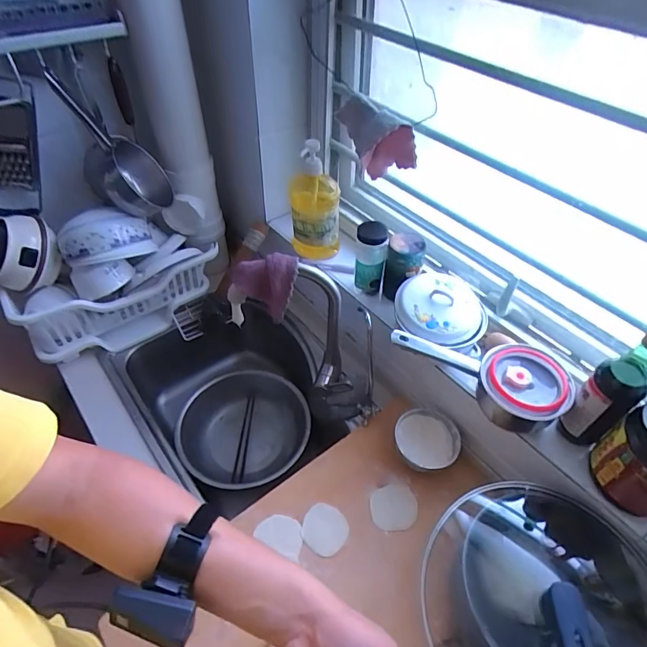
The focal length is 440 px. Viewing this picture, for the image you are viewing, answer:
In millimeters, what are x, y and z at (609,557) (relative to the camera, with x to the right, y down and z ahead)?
(434, 354, 660)

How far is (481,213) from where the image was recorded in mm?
1019

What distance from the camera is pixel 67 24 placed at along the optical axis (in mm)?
761

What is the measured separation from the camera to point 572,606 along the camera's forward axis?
1.686 feet

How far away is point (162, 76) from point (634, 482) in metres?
1.148

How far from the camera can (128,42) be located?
3.003ft

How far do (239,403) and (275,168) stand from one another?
0.679 metres

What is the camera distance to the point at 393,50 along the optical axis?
754mm

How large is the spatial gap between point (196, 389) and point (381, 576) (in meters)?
0.680

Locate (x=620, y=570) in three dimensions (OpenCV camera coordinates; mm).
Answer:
(445, 370, 652)

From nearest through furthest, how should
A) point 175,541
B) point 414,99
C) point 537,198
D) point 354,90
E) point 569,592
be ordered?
point 175,541 → point 569,592 → point 414,99 → point 354,90 → point 537,198

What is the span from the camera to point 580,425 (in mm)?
653

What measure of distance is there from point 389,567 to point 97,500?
495mm

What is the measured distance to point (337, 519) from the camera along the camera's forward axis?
2.446ft

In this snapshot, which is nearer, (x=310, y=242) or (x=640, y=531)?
(x=640, y=531)

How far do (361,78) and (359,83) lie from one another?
3.3cm

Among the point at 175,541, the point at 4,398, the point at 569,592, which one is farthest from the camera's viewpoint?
the point at 569,592

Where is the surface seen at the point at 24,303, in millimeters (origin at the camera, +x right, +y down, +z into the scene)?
(-643, -43, 936)

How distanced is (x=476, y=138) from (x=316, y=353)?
57.5cm

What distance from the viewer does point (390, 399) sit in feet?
3.118

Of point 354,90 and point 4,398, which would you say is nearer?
point 4,398

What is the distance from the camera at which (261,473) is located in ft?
3.453

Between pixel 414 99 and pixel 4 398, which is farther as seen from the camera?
pixel 414 99
